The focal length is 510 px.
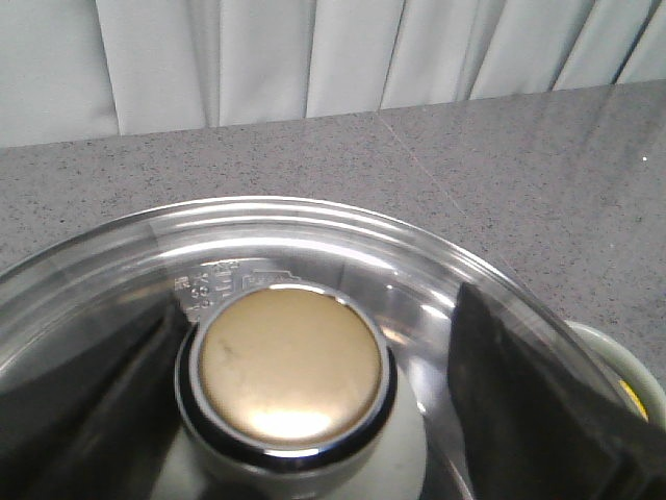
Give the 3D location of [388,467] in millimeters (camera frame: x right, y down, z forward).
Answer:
(12, 54, 116)

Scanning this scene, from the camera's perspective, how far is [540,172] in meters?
0.533

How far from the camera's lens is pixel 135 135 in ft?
1.596

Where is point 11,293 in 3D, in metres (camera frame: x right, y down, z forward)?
(-0.109, 0.022, 0.174)

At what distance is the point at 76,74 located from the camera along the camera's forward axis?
430mm

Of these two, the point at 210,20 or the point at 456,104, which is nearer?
the point at 210,20

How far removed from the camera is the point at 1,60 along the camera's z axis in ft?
1.312

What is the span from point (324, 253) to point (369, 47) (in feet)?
1.197

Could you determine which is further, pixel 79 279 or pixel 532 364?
pixel 79 279

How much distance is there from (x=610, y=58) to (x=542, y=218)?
0.353m

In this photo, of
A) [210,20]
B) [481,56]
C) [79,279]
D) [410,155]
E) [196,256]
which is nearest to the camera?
[79,279]

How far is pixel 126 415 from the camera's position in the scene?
0.084 m

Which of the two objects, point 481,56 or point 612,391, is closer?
point 612,391

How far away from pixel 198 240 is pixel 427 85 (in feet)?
1.485

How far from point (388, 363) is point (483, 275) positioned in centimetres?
11.1

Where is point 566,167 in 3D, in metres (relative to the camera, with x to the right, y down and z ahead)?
(0.248, -0.064, 0.548)

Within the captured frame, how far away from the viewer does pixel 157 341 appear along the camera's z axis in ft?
0.316

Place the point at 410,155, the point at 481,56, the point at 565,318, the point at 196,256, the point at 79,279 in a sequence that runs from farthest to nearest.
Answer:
the point at 481,56
the point at 410,155
the point at 565,318
the point at 196,256
the point at 79,279

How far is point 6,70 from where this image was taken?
406mm

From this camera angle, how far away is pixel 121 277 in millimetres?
198

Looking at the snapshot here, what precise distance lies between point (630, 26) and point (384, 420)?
733 millimetres

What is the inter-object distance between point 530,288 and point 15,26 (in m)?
0.443

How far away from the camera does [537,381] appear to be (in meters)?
0.083
